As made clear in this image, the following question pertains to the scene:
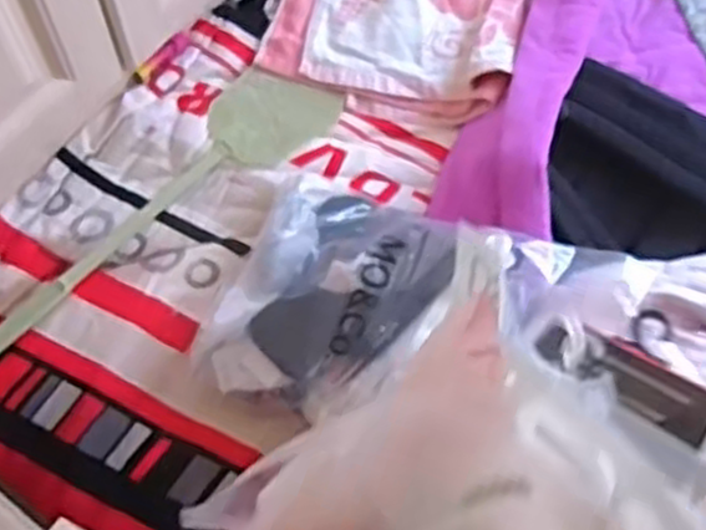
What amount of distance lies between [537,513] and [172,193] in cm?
80.6

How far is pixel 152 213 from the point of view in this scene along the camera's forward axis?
99.9 centimetres

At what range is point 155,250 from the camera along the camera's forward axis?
3.257 feet

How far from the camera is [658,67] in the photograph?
109.8 cm

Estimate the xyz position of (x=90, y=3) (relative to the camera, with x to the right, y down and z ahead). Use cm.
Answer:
(-24.9, -25.0, 86.5)

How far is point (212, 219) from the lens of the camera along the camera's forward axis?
1.011 m

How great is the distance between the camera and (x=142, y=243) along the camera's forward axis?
0.994 metres

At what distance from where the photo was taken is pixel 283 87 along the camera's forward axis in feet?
3.458

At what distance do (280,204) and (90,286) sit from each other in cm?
21.4

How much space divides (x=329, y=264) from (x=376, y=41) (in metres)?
0.314

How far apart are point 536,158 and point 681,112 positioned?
0.214m

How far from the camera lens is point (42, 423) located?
0.912 m

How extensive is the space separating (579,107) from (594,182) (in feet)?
0.276

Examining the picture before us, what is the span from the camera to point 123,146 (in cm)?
101.8

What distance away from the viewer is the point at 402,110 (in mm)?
1066

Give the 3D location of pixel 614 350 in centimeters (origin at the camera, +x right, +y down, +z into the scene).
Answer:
(10.0, 3.2, 35.4)

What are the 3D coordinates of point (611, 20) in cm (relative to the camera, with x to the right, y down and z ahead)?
(32.2, -30.5, 112.0)

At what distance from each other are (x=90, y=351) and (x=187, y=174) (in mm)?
215
